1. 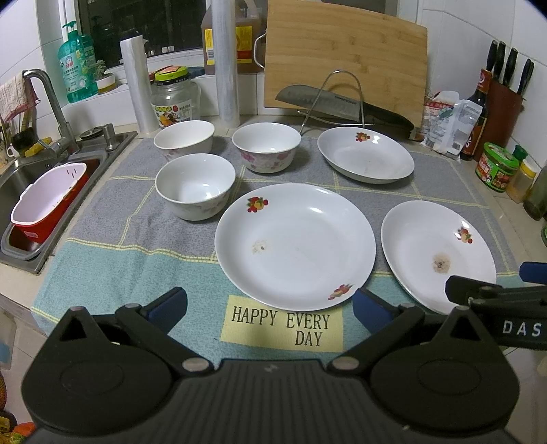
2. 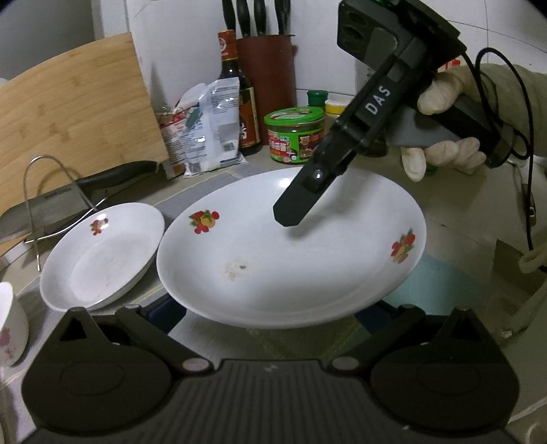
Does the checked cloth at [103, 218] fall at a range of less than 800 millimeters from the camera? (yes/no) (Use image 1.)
yes
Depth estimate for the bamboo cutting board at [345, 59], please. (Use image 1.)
417 millimeters
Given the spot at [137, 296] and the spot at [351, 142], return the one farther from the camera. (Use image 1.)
the spot at [351, 142]
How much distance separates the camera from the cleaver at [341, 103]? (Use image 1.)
454 millimeters
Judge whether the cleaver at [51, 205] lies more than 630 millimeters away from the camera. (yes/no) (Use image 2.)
no
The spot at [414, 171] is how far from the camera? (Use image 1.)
427 millimeters
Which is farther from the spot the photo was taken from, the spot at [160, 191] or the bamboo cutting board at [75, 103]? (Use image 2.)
the spot at [160, 191]
